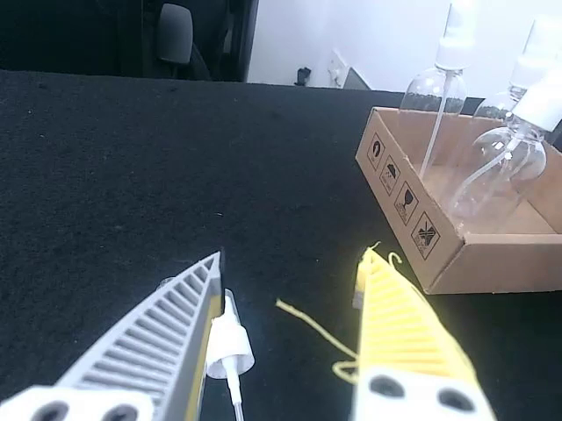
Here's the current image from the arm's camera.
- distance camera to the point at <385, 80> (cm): 129
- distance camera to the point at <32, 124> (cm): 33
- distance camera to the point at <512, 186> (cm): 29
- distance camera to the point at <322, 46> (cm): 169
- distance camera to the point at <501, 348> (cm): 24
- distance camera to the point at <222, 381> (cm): 20
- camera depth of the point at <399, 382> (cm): 8
